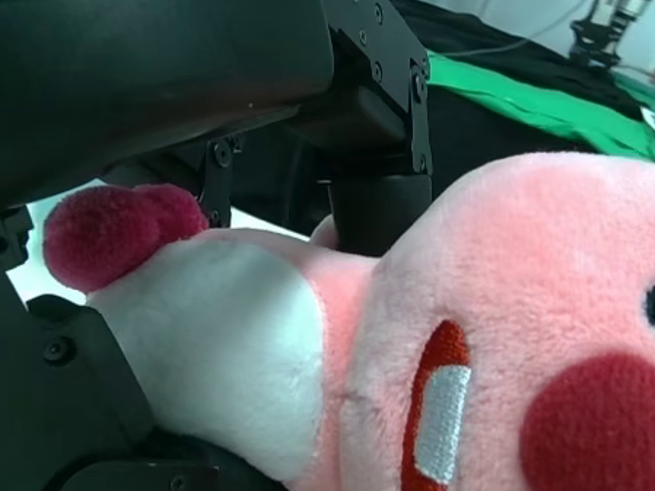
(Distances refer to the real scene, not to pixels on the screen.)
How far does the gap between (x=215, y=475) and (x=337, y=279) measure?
0.125 feet

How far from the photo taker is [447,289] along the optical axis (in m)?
0.089

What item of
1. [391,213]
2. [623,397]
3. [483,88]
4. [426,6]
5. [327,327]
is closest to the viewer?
[623,397]

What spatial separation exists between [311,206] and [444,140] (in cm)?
24.2

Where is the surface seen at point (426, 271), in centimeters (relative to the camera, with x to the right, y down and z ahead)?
(1.6, 0.4, 9.2)

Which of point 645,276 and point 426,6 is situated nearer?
point 645,276

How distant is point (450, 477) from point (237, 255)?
0.171ft

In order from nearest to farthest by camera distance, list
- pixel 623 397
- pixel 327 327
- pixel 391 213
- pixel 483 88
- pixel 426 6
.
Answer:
pixel 623 397 < pixel 327 327 < pixel 391 213 < pixel 483 88 < pixel 426 6

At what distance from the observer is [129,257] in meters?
0.104

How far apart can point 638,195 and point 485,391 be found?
38 mm

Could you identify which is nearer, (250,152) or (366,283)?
(366,283)

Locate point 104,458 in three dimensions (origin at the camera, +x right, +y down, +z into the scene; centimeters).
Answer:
(-3.2, 3.0, 8.3)

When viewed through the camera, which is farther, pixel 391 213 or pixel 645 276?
pixel 391 213

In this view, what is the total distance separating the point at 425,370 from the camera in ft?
0.283

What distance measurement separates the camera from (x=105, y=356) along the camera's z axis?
3.31 inches

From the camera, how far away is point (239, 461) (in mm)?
99

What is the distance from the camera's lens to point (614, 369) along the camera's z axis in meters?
0.073

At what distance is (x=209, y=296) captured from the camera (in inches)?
3.96

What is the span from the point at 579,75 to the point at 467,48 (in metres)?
0.284

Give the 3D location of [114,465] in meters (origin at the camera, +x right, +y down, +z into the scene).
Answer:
(-0.030, 0.031, 0.081)

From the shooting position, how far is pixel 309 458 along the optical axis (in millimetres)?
97

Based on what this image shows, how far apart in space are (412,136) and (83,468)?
3.79 inches

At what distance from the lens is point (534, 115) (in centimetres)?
69.3
